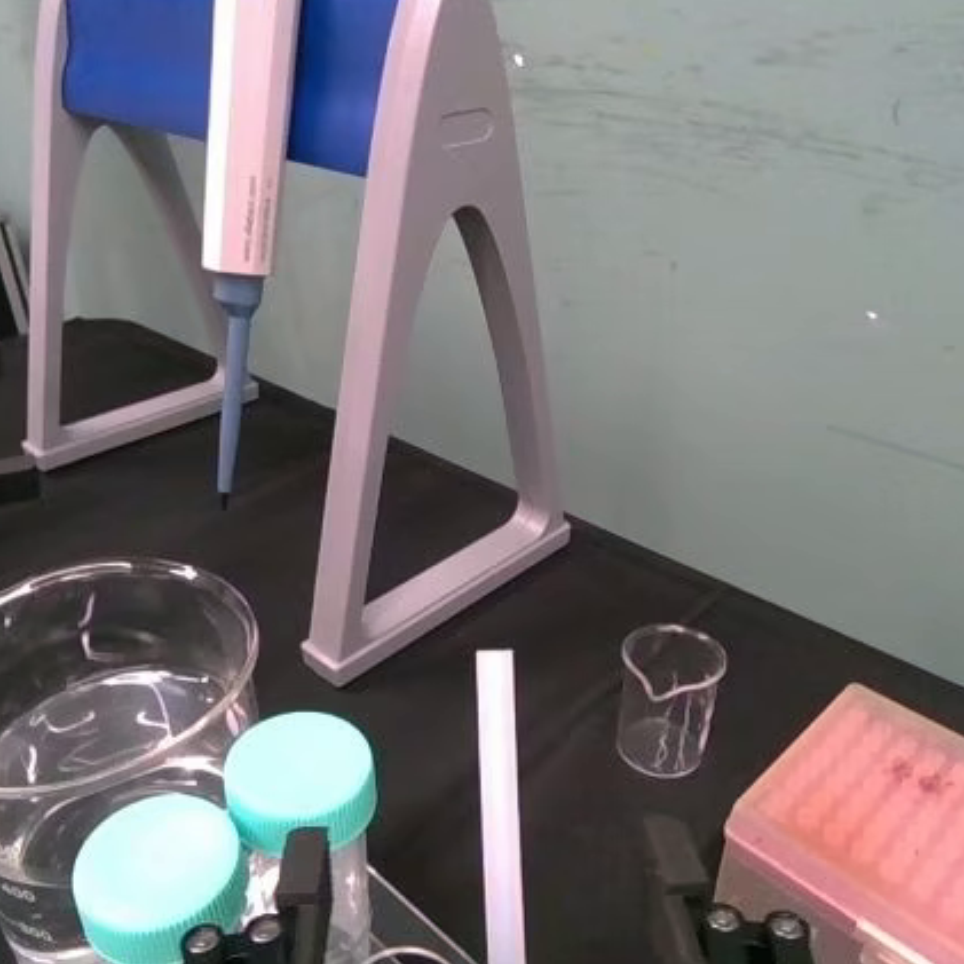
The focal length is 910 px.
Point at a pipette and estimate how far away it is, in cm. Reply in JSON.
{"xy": [257, 12], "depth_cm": 32.8}
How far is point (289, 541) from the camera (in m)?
0.494
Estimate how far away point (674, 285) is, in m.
0.702
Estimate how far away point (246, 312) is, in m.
0.382
